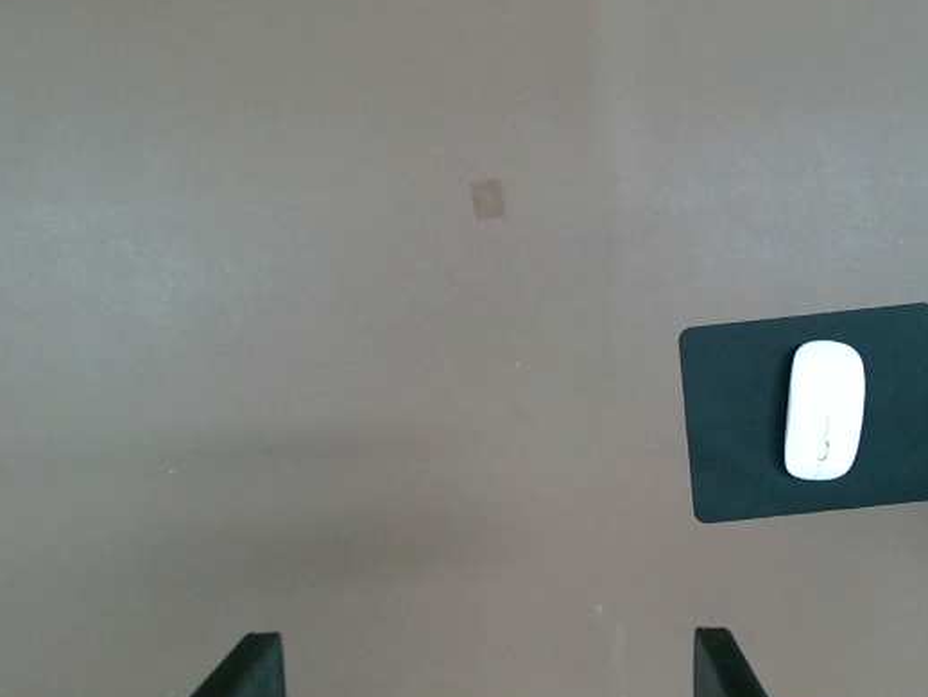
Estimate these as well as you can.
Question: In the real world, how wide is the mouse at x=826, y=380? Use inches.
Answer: 2.3 inches

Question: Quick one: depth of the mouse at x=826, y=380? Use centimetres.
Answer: 54.5 centimetres

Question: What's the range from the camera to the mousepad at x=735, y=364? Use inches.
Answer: 22.1 inches

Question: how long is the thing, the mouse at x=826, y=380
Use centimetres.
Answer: 11.1 centimetres

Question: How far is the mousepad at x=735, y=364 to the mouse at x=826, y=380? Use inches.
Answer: 2.8 inches

